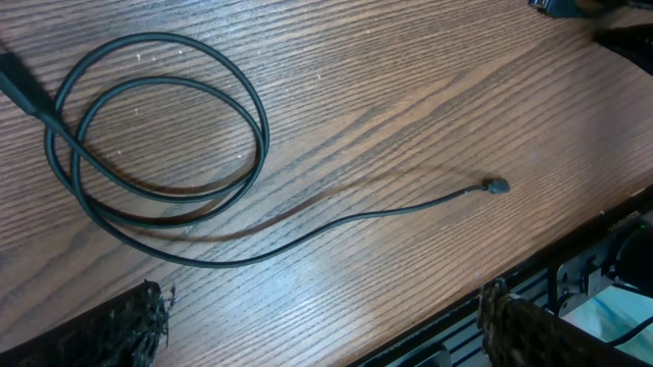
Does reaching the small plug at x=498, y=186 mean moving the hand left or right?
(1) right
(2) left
(1) right
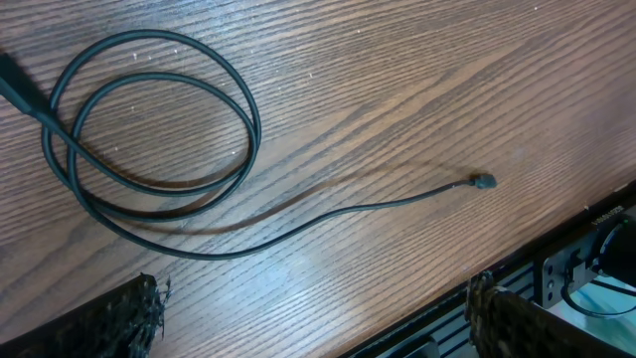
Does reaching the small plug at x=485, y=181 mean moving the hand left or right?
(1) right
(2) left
(1) right
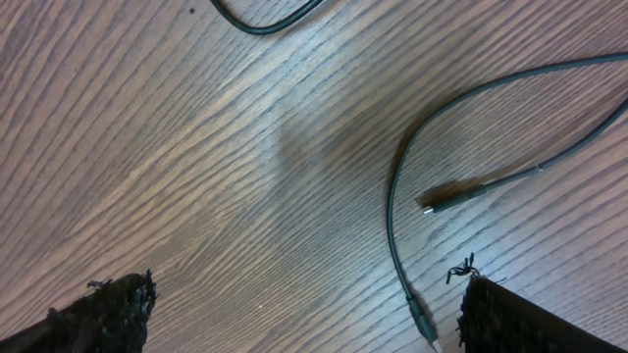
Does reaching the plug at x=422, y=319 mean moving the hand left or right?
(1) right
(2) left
(1) right
